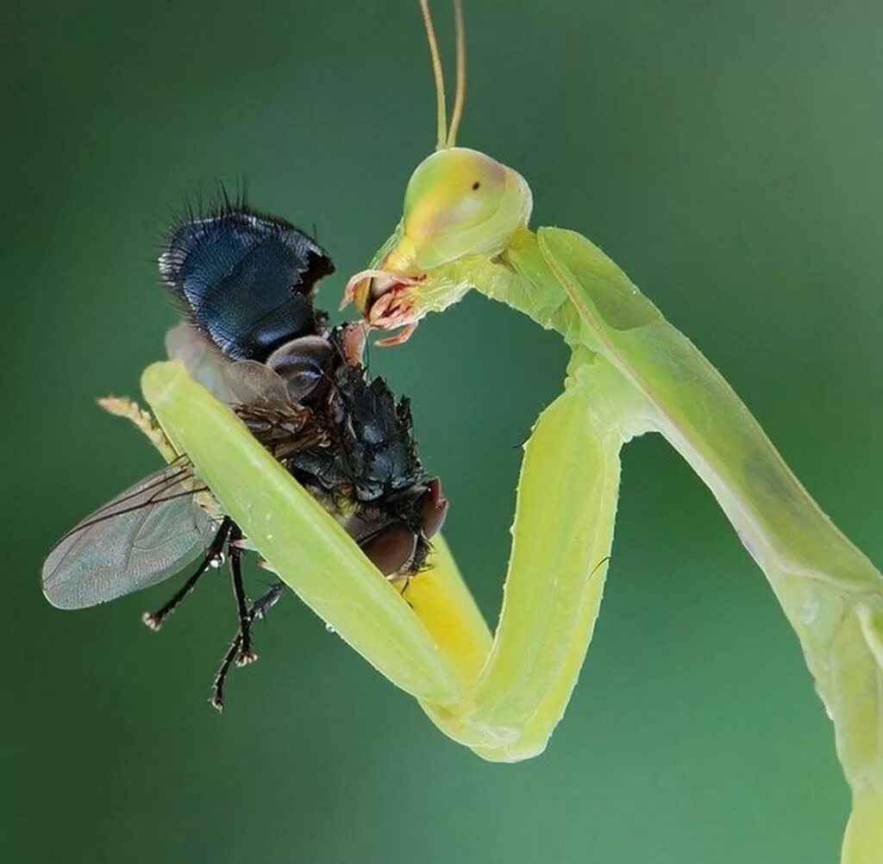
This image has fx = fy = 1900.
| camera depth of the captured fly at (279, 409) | 5cm. |
